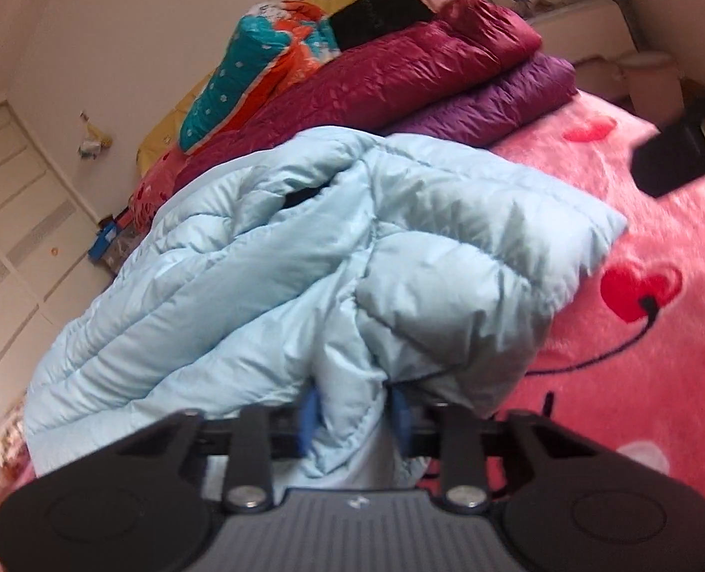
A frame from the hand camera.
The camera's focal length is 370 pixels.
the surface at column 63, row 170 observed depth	210.7 cm
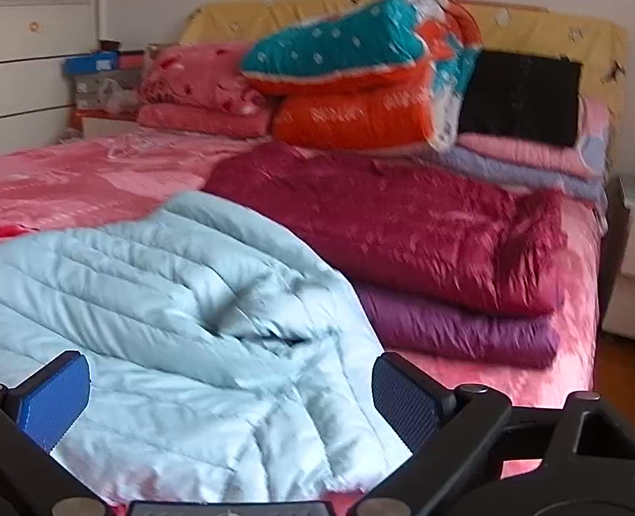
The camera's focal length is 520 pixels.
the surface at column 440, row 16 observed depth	138.9 cm
